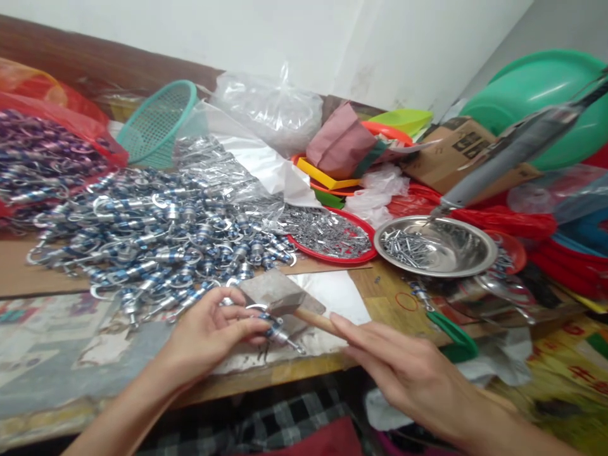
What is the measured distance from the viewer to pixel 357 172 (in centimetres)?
49.0

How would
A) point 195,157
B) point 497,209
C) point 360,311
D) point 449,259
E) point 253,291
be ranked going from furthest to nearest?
1. point 497,209
2. point 449,259
3. point 195,157
4. point 360,311
5. point 253,291

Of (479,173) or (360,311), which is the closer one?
(479,173)

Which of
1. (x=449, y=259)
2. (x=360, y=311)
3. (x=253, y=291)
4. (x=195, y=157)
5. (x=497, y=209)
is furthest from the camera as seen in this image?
(x=497, y=209)

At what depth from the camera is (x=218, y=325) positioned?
0.210 meters

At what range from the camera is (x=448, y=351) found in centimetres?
31.2

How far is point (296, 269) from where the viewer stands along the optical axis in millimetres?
363

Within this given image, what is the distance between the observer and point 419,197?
541 mm

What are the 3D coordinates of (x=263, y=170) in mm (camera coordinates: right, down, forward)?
(-87, -166, 436)

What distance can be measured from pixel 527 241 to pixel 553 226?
8.5cm

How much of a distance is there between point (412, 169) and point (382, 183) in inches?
4.71

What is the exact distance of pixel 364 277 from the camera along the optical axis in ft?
1.295

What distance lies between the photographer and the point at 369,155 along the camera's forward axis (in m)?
0.428

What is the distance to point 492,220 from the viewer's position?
0.488 m

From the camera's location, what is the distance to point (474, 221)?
50.1cm

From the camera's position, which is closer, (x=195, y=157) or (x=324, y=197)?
(x=195, y=157)

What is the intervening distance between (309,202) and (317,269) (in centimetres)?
22.0

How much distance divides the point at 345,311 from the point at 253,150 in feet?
1.523

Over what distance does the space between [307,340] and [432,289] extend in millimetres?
284

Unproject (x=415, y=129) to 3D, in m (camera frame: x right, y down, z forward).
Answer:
(0.329, -0.384, 0.600)

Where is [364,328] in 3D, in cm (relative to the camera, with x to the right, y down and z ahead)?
(5.7, 12.6, 18.7)

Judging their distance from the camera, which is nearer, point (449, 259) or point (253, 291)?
point (253, 291)

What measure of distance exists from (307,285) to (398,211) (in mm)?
361
